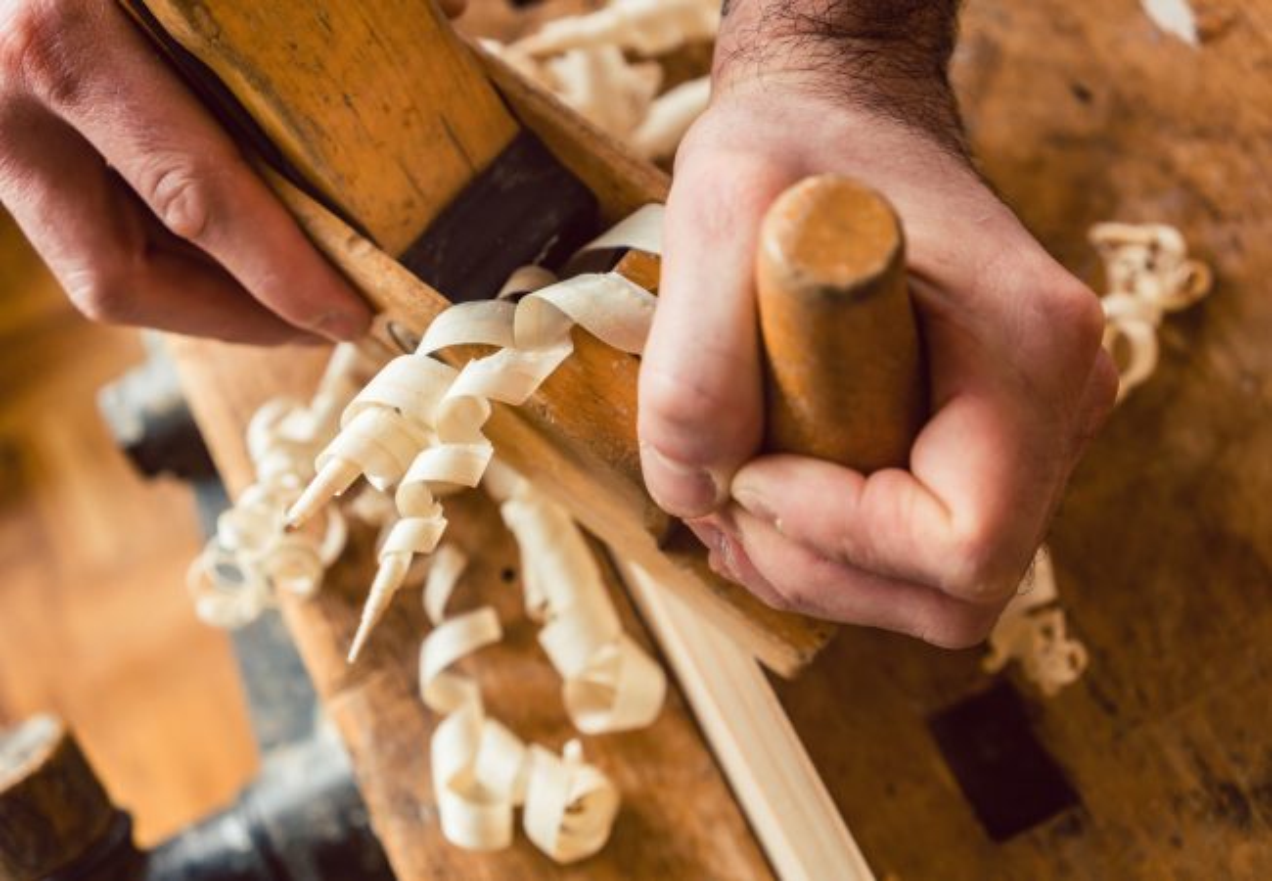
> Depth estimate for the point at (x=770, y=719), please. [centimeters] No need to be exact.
57 cm
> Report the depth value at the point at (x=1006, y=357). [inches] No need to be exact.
17 in
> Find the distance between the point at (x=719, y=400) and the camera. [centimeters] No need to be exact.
42 cm
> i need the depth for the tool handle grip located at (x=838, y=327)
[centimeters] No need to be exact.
39 cm
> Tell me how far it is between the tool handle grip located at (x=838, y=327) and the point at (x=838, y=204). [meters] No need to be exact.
0.03 m
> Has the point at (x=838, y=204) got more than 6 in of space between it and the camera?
yes
